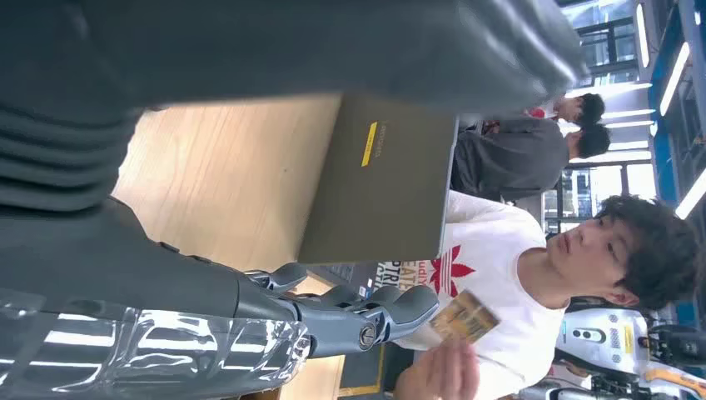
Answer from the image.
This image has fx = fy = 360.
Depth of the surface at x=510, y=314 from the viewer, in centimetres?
75.9 centimetres from the camera.
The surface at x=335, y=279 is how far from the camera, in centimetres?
61.5 centimetres.
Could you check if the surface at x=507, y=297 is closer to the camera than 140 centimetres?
Yes
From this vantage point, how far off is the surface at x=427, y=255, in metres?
That's 0.359 metres.
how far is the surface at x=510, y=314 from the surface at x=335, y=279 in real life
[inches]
Straight line: 16.1 inches.
